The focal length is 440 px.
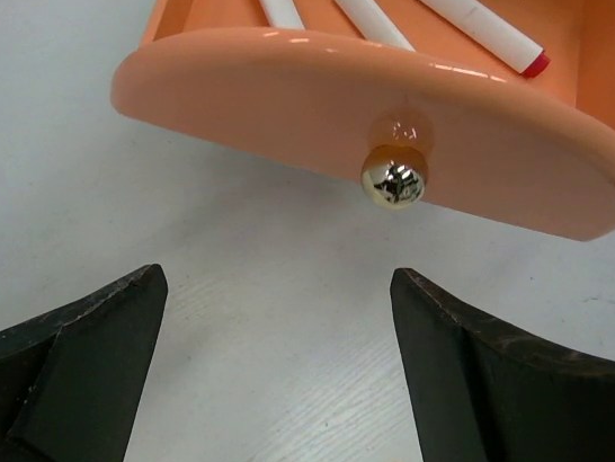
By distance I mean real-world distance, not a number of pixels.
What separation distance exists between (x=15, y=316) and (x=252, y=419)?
0.180m

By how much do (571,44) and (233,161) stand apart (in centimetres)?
23.6

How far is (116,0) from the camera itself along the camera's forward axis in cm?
36.8

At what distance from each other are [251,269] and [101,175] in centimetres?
13.5

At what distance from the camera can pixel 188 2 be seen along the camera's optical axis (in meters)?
0.178

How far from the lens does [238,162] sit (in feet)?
1.165

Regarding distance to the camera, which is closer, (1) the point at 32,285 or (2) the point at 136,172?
(1) the point at 32,285

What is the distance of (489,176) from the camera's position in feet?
0.525

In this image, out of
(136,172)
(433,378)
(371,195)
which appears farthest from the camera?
(136,172)

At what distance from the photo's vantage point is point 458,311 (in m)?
0.103

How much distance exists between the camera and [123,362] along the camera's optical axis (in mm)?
114

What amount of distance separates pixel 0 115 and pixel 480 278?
0.404 m

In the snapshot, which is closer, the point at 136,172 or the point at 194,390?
the point at 194,390

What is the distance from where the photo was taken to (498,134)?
13.3 cm

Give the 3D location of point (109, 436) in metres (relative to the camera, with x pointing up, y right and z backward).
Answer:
(-0.050, -0.048, -0.106)

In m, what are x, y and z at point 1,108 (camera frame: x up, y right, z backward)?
(0.094, -0.235, -0.327)

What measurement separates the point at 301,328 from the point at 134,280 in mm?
222

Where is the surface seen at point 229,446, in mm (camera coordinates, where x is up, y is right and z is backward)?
(-150, -55, -305)

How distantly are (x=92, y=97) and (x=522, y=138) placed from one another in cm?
32.5

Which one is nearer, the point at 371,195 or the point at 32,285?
the point at 371,195

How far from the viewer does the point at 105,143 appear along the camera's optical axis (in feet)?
1.105

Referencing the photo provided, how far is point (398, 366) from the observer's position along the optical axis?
34.3 centimetres

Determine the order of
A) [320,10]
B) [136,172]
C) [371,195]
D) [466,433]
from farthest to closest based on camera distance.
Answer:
[136,172] > [320,10] > [371,195] > [466,433]
